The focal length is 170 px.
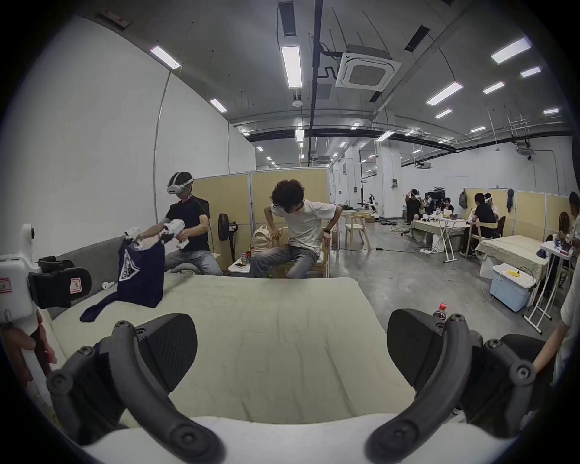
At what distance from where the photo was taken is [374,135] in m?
5.73

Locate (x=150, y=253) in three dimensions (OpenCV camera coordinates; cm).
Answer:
(-83.5, 12.8, 80.9)

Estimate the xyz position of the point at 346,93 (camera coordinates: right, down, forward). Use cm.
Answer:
(226.5, -550.9, 515.1)

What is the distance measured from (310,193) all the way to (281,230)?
23.54 inches

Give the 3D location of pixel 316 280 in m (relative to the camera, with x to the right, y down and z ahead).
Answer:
(0.180, 0.334, 1.147)

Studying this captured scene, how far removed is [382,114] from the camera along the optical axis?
5.44 metres

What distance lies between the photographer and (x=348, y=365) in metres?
0.45

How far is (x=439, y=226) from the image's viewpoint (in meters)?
2.57

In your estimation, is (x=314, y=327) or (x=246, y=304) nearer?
(x=314, y=327)

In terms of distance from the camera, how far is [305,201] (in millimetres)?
1502

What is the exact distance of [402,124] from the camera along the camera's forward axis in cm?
595.2

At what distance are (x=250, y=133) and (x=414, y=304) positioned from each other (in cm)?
760.1

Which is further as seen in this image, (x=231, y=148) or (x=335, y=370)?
(x=231, y=148)

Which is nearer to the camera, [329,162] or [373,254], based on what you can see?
[373,254]

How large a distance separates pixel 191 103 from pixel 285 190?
2539 mm

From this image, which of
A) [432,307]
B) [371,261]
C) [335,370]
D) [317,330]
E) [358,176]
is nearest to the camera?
[335,370]

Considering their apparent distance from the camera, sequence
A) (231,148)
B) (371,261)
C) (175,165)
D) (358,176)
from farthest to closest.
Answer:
(358,176) → (231,148) → (371,261) → (175,165)

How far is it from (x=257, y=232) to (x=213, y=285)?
105.4cm

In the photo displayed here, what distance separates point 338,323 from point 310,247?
2.987ft

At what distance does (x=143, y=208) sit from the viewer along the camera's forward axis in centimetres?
142.8

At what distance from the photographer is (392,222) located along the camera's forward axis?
20.735 ft

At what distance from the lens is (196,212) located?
140.5 centimetres

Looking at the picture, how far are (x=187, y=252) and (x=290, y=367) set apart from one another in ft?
4.74
